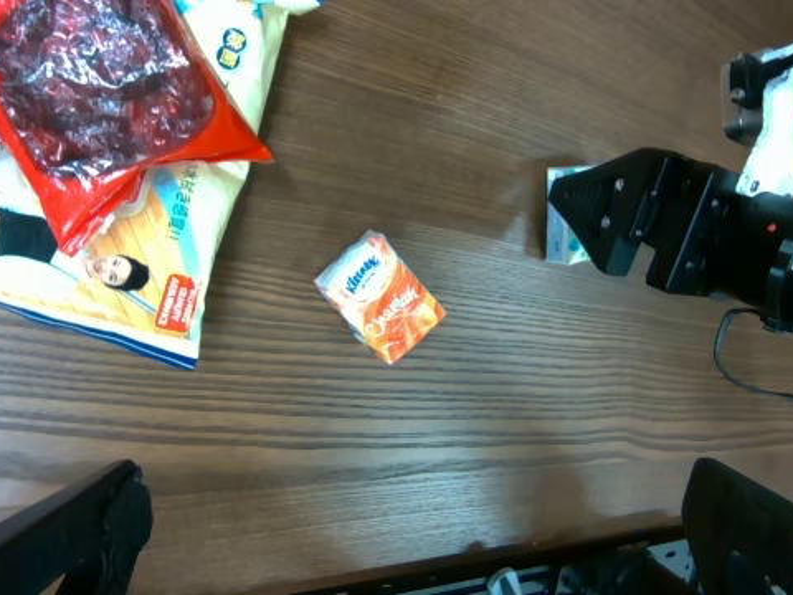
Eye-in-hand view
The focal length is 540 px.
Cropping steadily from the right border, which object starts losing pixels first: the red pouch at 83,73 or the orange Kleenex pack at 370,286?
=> The orange Kleenex pack
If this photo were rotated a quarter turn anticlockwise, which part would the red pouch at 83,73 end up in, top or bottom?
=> Bottom
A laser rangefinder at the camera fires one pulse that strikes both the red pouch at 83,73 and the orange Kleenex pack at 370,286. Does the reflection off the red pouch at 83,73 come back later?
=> No
